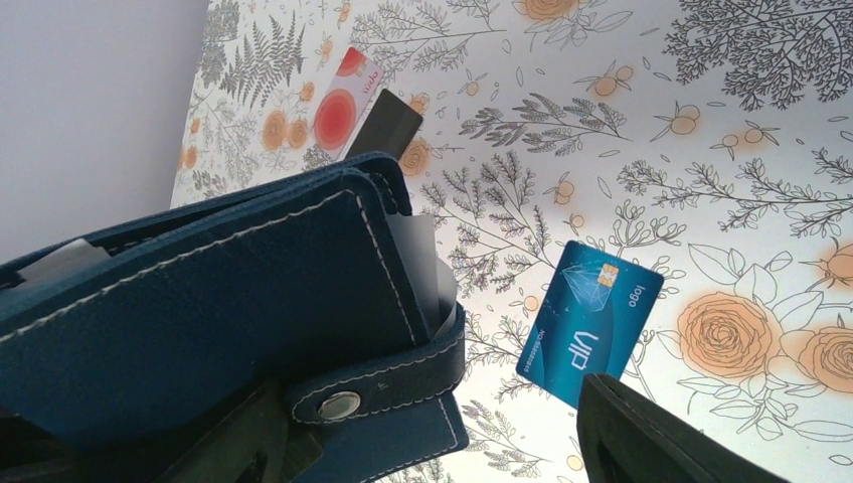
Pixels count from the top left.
How long is the teal credit card seen at x=603, y=289 in actual size?
=> Around 84 mm
Ignore everything else; how wide is the teal credit card seen at x=603, y=289?
=> Around 53 mm
I'm wondering how far the black card seen at x=392, y=123 is from the card holder seen at x=249, y=286.
=> Around 281 mm
What's the depth to the card holder seen at x=249, y=286?
=> Around 73 mm
The black card seen at x=392, y=123 or the teal credit card seen at x=603, y=289, which one's closer?
=> The teal credit card
